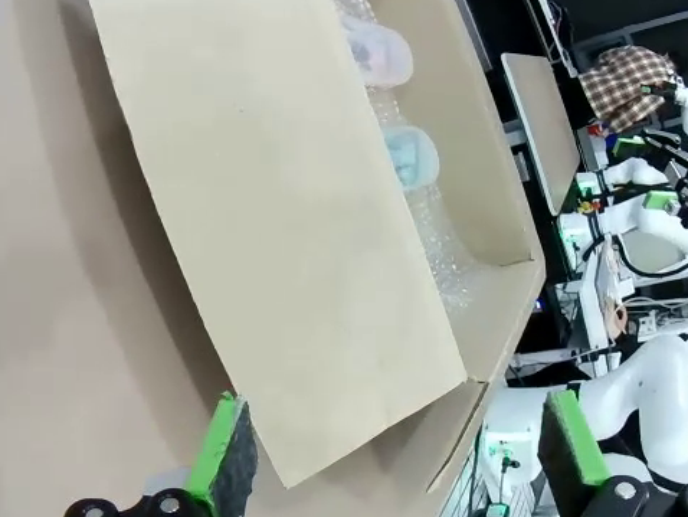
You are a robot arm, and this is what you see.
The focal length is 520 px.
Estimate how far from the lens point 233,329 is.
Roughly 25.1 cm.
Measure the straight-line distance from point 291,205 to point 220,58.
Roughly 8.4 cm.
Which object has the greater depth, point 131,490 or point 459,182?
Point 459,182.
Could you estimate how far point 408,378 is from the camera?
Roughly 28.9 cm.
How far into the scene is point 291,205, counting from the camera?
Roughly 26.2 cm.
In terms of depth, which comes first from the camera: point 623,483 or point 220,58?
Point 623,483.
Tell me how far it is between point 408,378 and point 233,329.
Roughly 10.3 cm.
